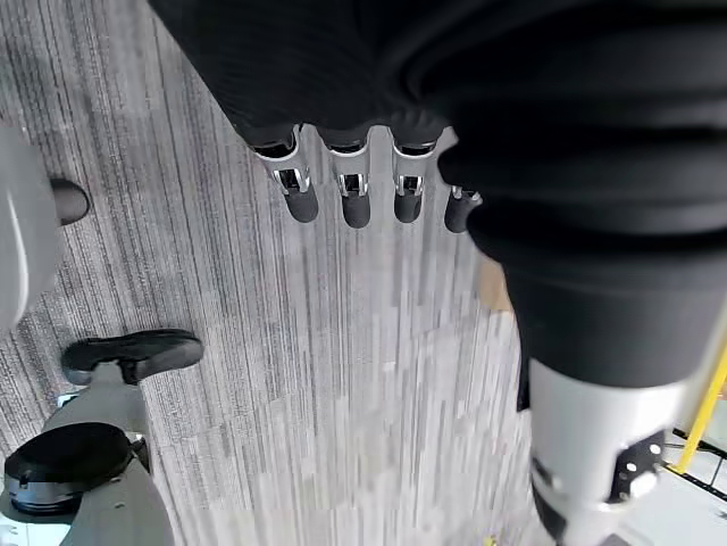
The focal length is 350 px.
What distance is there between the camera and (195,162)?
52.8 centimetres

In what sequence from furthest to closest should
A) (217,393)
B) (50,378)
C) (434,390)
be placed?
(434,390)
(217,393)
(50,378)

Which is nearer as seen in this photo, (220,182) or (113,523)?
(113,523)

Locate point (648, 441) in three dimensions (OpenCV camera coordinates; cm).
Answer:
(4.8, 2.6, 6.2)

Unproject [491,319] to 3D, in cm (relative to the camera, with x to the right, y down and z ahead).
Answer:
(38.2, 8.2, 113.4)

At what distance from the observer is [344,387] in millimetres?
829

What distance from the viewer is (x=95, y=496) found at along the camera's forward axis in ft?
0.853

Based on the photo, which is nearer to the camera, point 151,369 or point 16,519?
point 16,519

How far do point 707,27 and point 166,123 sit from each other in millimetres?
603

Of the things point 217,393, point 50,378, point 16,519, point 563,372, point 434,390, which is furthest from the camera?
point 434,390

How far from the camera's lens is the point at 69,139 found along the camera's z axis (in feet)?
1.495

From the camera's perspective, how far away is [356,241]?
719 mm

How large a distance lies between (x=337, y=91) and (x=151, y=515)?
1.050 feet

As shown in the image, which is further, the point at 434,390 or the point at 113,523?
the point at 434,390

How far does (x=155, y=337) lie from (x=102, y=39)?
1.331 ft

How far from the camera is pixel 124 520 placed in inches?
9.79

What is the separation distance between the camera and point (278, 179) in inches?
5.97

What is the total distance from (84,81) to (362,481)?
1015 millimetres

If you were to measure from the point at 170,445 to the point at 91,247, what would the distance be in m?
0.364

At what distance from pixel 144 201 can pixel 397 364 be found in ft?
2.122

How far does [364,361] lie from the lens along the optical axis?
0.841m

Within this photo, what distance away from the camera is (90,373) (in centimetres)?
51.0

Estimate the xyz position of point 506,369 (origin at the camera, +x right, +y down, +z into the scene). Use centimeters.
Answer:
(49.3, 27.7, 130.4)
